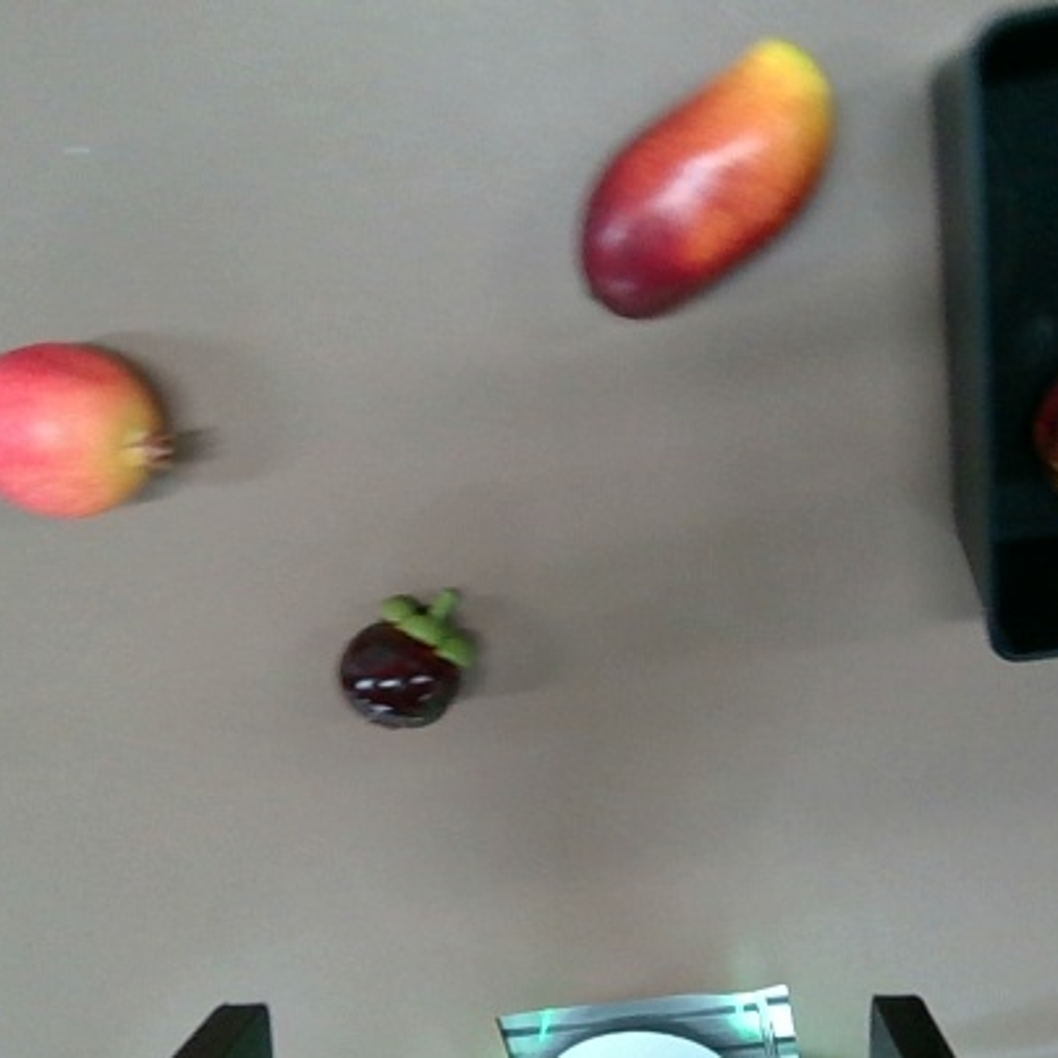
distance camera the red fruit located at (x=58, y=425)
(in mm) Around 429 millimeters
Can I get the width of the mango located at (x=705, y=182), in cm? Around 6.2 centimeters
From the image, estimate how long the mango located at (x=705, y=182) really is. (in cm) Around 11.7 centimeters
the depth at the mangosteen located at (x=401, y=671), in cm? Around 49.8 centimeters
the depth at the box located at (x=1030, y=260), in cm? Around 44.5 centimeters
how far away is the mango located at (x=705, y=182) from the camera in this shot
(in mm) Around 383 millimeters
